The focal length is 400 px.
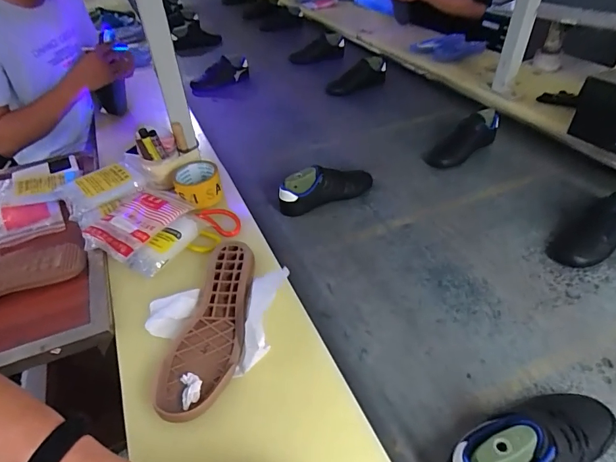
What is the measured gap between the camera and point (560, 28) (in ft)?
4.082

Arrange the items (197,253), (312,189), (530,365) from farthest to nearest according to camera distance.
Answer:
1. (312,189)
2. (197,253)
3. (530,365)

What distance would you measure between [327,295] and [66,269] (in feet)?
1.429

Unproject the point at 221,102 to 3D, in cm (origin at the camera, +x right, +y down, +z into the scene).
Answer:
(-28.2, -41.3, 128.3)

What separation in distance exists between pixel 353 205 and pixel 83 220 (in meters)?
0.537

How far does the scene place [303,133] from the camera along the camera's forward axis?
112.8cm

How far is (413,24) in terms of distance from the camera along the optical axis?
1.564 meters

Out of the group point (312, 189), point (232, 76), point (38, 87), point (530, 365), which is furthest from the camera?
point (232, 76)

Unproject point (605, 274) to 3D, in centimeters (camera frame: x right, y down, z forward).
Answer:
(49.0, 7.2, 70.0)

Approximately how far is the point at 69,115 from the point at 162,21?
55.9 cm

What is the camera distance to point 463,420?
53.2cm

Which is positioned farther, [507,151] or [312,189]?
[507,151]

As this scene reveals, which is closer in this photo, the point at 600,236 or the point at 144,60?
the point at 600,236

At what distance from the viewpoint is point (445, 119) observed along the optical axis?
1.066 meters

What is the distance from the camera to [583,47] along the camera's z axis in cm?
124.0

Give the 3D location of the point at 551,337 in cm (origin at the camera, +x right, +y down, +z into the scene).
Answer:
(35.8, 15.9, 62.2)

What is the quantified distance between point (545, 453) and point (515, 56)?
0.928 meters

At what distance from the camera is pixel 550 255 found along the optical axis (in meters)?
0.741

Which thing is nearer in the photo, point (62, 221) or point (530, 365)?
point (530, 365)

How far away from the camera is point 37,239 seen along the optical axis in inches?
27.59

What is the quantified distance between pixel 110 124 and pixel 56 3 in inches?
11.33

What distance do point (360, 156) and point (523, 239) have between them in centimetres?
41.9

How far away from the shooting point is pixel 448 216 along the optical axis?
2.734ft
